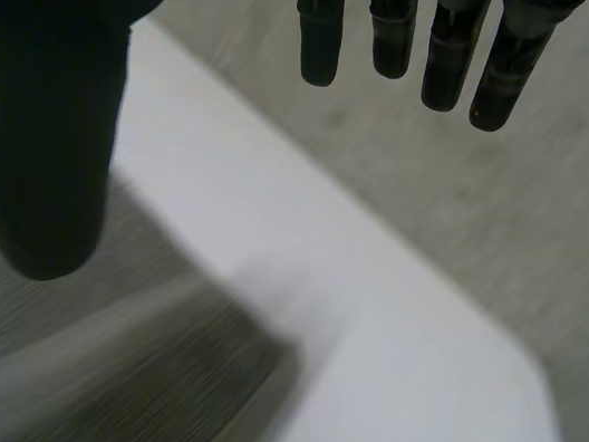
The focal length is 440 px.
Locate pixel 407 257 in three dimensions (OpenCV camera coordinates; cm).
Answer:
(15.6, 5.0, 60.2)

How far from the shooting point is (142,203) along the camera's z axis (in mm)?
371

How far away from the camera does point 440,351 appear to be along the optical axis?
0.475m

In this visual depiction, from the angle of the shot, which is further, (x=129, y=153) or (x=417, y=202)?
(x=417, y=202)

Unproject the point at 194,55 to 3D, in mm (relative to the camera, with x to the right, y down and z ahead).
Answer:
(-155, -257, 688)

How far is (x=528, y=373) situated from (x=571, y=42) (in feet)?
1.335

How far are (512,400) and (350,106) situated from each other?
419mm

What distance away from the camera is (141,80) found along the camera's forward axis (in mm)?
521

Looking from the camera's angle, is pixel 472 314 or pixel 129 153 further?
pixel 472 314

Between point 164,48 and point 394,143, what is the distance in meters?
0.359

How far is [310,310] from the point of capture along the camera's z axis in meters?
0.413

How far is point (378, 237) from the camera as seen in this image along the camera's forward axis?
596 mm

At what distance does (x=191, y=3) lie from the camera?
2.197 ft

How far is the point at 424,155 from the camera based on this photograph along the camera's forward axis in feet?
1.934

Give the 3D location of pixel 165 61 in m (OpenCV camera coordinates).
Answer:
(-0.176, -0.217, 0.605)

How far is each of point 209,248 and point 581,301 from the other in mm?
484

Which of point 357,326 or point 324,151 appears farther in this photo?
point 324,151

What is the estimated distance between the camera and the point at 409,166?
600mm

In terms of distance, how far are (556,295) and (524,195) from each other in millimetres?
140

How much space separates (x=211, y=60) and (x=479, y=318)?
543 millimetres

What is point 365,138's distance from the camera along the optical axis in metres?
0.615
